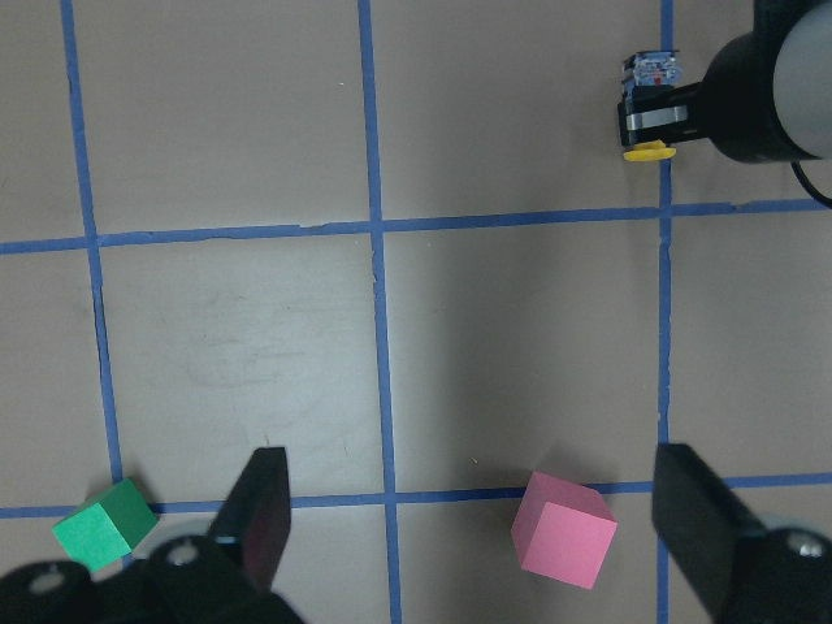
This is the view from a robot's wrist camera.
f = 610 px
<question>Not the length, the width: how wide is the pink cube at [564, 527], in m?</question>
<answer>approx. 0.077 meters</answer>
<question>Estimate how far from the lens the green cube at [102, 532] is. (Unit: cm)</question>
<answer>approx. 49.3 centimeters</answer>
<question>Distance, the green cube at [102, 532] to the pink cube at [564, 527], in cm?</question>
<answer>approx. 37.1 centimeters</answer>
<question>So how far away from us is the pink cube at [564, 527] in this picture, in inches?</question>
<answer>approx. 18.5 inches</answer>
